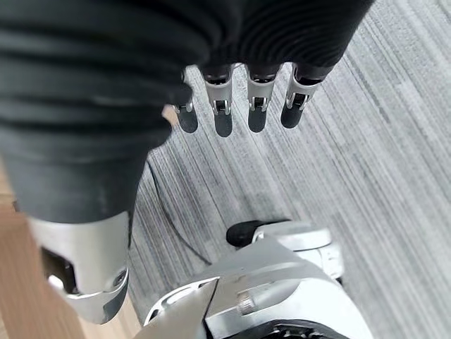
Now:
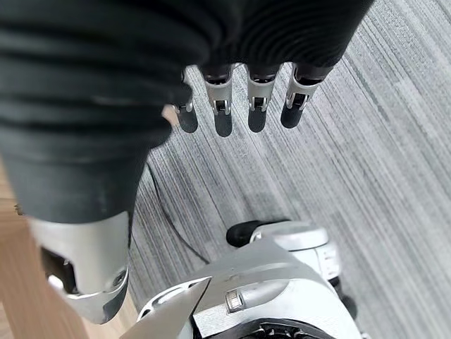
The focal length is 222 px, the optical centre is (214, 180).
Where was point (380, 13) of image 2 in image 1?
[383, 15]
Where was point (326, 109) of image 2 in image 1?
[328, 110]
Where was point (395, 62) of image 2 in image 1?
[397, 64]
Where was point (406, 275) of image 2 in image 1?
[404, 276]
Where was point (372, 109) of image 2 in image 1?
[373, 110]
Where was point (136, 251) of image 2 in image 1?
[134, 249]
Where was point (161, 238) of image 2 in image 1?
[161, 237]
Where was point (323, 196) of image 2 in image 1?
[324, 197]
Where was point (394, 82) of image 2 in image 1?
[395, 85]
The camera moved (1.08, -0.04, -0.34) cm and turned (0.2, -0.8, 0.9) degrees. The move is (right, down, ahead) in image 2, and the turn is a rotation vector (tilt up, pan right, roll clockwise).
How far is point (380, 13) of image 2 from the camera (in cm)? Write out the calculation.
Same point in image 1: (383, 15)
Lens distortion: small
Corrected for the turn = (383, 15) rotated by (-0.2, 0.8, -0.9) degrees = (385, 12)
Disparity in x = 385 - 380 = 5 px, too small to triangulate
Estimated depth ≈ 57.7 cm
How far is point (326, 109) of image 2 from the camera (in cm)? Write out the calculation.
Same point in image 1: (328, 110)
Lens distortion: small
Corrected for the turn = (328, 110) rotated by (-0.2, 0.8, -0.9) degrees = (331, 109)
Disparity in x = 331 - 326 = 5 px, too small to triangulate
Estimated depth ≈ 58.7 cm
